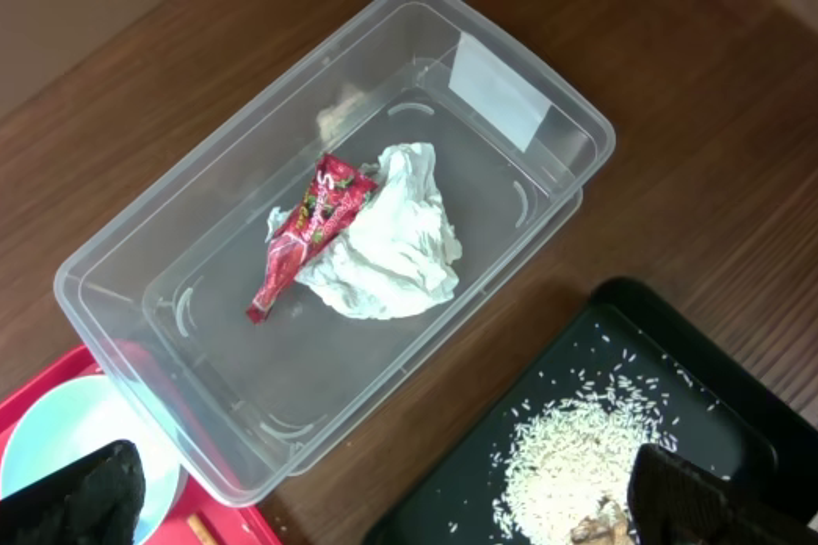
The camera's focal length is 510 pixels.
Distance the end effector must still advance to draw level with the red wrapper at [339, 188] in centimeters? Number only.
30.3
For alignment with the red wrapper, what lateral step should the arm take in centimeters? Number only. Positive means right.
-3.7
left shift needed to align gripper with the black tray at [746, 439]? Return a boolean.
false
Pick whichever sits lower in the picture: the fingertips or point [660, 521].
point [660, 521]
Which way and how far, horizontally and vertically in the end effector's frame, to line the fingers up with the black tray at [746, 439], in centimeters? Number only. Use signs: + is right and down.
25.8, 18.2
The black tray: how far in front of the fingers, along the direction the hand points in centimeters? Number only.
21.2
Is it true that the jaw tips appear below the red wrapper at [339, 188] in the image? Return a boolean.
true
